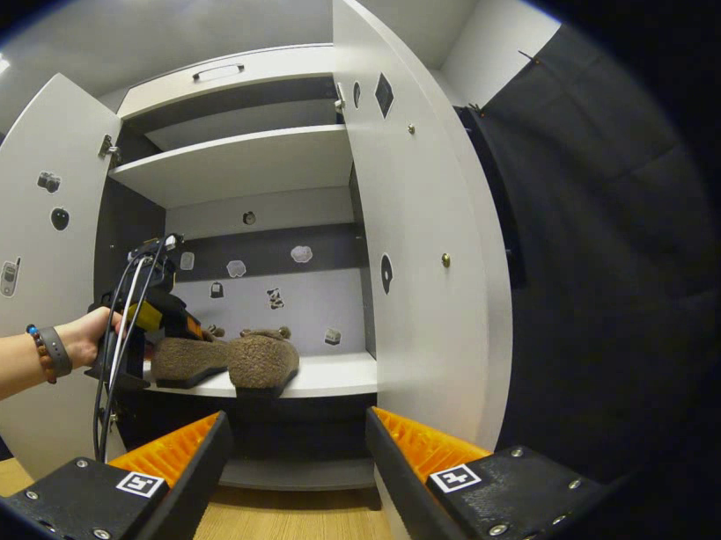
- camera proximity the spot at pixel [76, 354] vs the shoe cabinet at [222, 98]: The spot at pixel [76, 354]
